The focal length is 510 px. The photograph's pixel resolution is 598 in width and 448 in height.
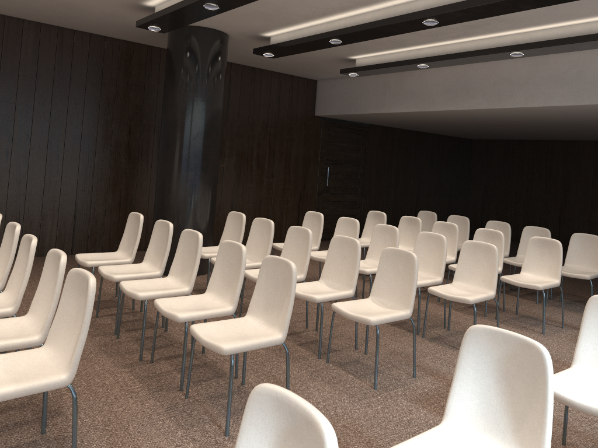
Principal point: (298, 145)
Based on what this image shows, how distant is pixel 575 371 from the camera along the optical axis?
284cm

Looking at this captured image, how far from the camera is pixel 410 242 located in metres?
6.93

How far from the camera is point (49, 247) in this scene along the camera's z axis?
23.0ft

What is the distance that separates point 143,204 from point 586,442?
636 cm

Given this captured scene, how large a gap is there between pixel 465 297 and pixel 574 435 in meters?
1.40

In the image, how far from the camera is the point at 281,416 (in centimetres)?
139

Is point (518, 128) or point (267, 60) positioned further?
point (518, 128)

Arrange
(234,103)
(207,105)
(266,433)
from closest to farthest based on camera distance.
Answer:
(266,433) → (207,105) → (234,103)

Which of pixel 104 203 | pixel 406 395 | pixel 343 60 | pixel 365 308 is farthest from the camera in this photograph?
pixel 343 60

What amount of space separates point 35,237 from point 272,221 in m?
2.46

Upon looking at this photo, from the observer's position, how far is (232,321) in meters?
3.30

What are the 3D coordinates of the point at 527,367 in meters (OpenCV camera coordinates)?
(0.89, 0.87, 2.00)

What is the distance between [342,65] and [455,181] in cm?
612

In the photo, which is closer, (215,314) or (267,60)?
(215,314)

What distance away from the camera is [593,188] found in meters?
11.0

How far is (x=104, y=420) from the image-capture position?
2.87m

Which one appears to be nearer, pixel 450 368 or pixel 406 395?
pixel 406 395

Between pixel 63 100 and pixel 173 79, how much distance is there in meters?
1.77

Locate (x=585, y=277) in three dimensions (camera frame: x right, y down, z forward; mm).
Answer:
(3272, 1520, 5847)

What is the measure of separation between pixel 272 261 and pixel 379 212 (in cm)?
429

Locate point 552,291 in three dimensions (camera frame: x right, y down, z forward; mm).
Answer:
(3240, 1882, 6551)

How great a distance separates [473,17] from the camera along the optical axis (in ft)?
14.9

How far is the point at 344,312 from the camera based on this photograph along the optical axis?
12.3 ft
